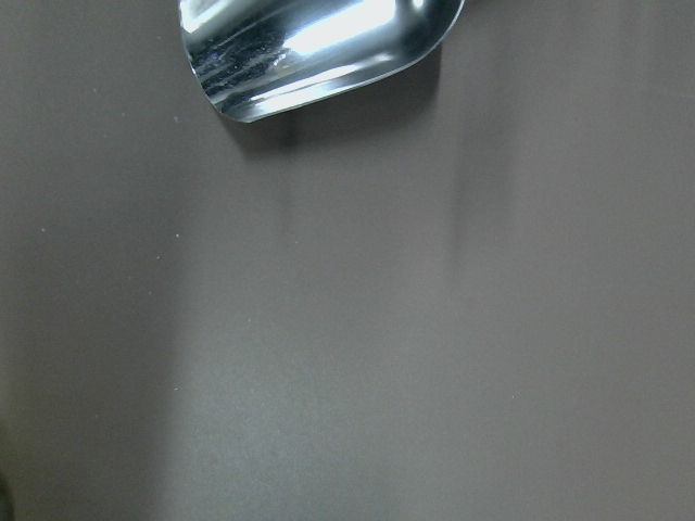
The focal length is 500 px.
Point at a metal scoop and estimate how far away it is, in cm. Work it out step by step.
Position in the image: (266, 56)
Opposite edges: (190, 61), (417, 61)
Size in pixels = 417 - 190 = 227 px
Physical size ≈ 11.9 cm
Distance from the camera = focal length · physical size / size in pixels = 500 · 11.9 / 227 = 26.2 cm
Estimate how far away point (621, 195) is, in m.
0.30
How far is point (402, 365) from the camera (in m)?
0.30
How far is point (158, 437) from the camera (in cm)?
28.8
